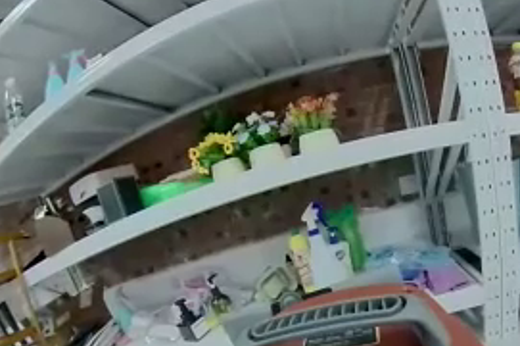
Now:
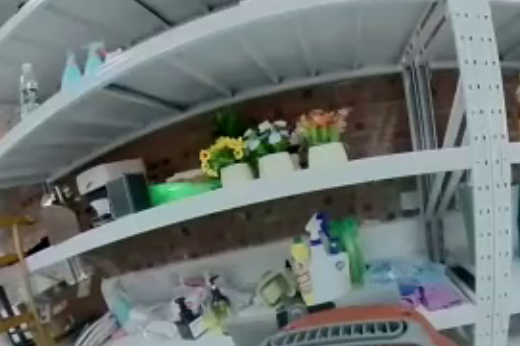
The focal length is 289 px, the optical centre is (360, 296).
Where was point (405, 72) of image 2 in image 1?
[394, 53]
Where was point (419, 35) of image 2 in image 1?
[404, 14]
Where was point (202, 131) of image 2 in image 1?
[191, 131]
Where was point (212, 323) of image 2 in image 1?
[213, 323]
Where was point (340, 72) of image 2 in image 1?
[327, 58]
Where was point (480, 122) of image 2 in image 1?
[474, 94]
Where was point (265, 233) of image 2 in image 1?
[264, 229]
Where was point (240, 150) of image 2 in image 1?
[230, 145]
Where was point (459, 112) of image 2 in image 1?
[451, 86]
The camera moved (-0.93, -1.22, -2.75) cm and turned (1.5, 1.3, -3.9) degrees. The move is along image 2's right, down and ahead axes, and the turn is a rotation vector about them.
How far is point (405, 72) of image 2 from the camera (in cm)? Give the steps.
Same point in image 1: (394, 53)
Lens distortion: too large to triangulate
Depth ≈ 101.5 cm
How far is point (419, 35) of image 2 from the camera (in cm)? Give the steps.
Same point in image 1: (404, 14)
Lens distortion: too large to triangulate
Depth ≈ 73.8 cm
